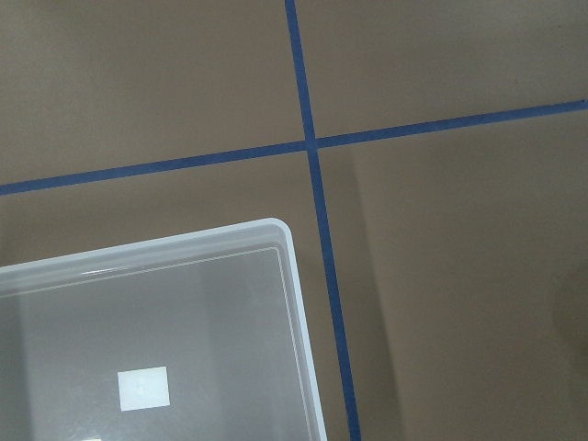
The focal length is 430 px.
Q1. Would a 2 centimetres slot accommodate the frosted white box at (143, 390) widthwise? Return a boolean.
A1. False

